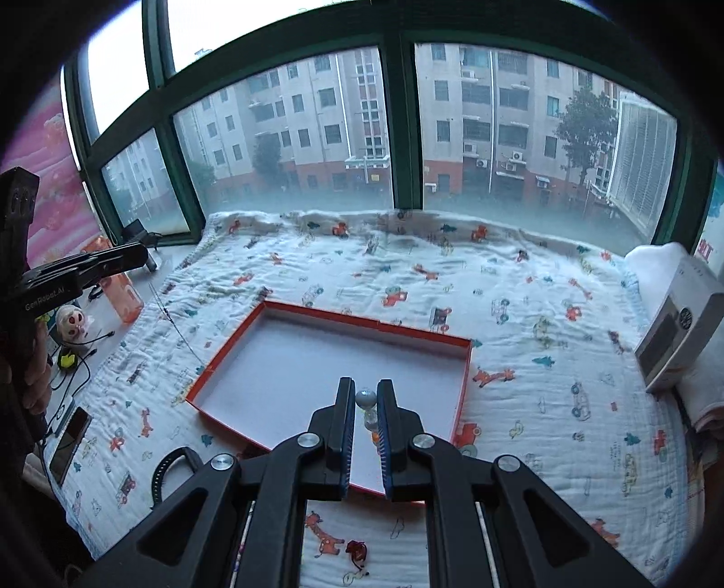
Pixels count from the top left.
depth at the spot at (x=353, y=282) (mm) = 443
depth to the spot at (x=527, y=105) (mm) = 314
the spot at (x=542, y=281) depth (from camera) (mm) = 388
the spot at (x=401, y=166) camera range (mm) = 441
nearer of the spot at (x=546, y=460) and the spot at (x=481, y=401) = spot at (x=546, y=460)
Euclidean the spot at (x=481, y=401)–the spot at (x=546, y=460) (mm) = 102
the spot at (x=220, y=393) distance from lens (mm) = 317
